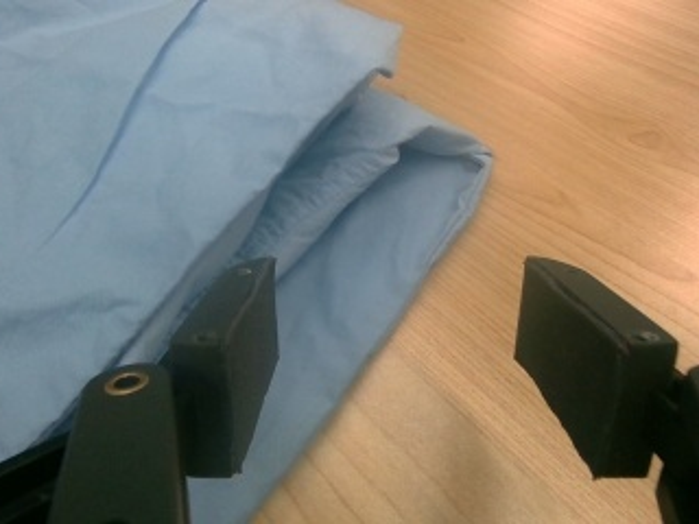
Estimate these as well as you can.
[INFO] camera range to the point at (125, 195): 132 mm.
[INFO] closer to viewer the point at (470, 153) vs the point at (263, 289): The point at (263, 289).
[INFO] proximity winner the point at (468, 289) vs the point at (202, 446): The point at (202, 446).
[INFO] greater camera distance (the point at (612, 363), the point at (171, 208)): The point at (171, 208).
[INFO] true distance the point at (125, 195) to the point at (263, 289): 68 mm.
